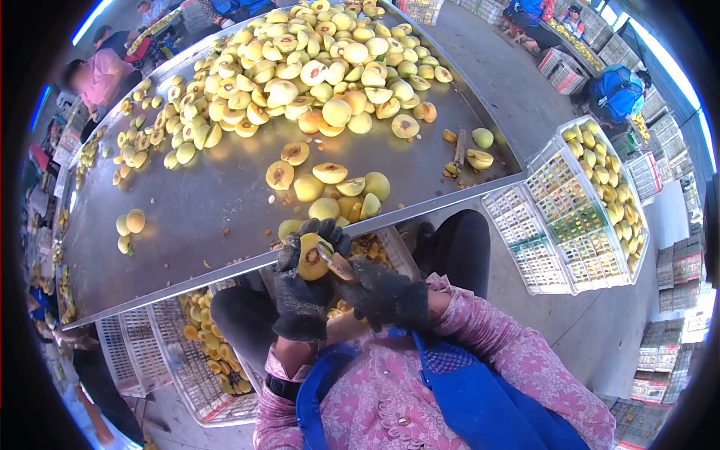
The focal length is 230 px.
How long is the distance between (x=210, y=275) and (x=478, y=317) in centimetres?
46.7

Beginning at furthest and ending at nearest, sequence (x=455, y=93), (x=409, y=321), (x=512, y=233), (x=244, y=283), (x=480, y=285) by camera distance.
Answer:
(x=512, y=233) > (x=244, y=283) > (x=455, y=93) > (x=480, y=285) > (x=409, y=321)

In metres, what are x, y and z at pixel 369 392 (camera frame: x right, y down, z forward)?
(-0.002, 0.178, 0.208)

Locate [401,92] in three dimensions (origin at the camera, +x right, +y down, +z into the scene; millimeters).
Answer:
(73, -329, 474)

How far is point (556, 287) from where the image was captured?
64.0 centimetres

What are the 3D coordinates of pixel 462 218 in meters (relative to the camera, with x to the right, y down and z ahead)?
(0.176, -0.025, 0.415)

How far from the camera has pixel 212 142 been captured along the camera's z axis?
1.425 ft

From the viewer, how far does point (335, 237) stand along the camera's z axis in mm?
323

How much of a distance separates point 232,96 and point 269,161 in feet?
0.663

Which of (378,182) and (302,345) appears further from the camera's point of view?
(378,182)

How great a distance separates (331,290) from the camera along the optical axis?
1.027ft

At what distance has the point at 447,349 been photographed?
250 millimetres

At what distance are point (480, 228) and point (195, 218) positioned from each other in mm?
625

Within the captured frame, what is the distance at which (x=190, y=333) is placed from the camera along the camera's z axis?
0.616m

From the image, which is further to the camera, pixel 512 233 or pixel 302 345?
pixel 512 233

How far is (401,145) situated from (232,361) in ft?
3.031

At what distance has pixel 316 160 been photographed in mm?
485

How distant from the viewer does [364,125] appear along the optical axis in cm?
48.1

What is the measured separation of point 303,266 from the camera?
29.4cm

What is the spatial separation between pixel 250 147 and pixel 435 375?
23.38 inches

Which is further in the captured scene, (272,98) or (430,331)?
(272,98)

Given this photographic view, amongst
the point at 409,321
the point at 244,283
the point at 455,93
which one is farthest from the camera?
the point at 244,283

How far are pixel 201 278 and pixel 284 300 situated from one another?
24.5cm
